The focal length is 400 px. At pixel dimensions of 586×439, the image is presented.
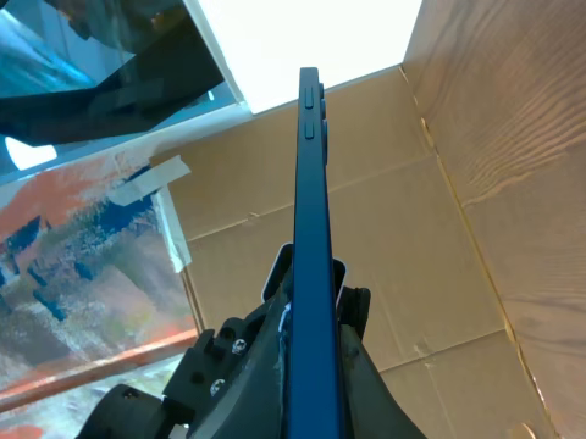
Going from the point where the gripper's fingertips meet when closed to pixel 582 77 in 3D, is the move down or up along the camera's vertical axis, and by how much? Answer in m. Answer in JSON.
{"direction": "up", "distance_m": 0.176}

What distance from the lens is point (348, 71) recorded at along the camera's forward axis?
84.5 cm

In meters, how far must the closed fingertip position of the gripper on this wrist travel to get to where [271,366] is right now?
0.02

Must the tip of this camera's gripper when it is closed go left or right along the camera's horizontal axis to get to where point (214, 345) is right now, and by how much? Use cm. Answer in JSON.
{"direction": "left", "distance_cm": 3.8}

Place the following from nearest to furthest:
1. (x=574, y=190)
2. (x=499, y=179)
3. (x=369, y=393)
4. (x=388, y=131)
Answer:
1. (x=369, y=393)
2. (x=574, y=190)
3. (x=499, y=179)
4. (x=388, y=131)

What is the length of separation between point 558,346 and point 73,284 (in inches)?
36.84

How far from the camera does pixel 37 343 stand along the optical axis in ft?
2.81

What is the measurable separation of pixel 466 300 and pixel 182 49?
744 millimetres

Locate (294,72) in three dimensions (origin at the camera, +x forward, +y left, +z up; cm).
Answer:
(80.3, -0.4, 29.9)

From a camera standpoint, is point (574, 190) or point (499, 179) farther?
point (499, 179)

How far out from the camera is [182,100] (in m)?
0.90

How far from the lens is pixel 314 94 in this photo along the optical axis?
13.8 centimetres

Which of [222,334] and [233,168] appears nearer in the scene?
[222,334]

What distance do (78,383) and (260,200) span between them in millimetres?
547

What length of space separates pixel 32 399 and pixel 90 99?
25.49 inches

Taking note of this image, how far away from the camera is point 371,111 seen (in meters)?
0.87

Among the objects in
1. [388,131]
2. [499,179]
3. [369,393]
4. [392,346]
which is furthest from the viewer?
[388,131]

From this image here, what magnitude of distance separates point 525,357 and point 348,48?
69.0 cm

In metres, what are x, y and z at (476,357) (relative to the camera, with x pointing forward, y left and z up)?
(0.783, -0.366, -0.276)

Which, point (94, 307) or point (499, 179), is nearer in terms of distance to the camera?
point (499, 179)

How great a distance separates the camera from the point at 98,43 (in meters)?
0.71

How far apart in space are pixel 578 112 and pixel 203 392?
455 millimetres

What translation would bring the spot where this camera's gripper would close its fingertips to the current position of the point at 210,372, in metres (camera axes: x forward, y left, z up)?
(0.088, 0.039, -0.036)

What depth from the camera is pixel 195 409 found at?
17.2 cm

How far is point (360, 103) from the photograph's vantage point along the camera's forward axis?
0.87 meters

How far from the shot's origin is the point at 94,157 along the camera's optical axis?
0.91m

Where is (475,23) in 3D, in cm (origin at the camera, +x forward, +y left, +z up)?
(53.8, -25.2, 27.0)
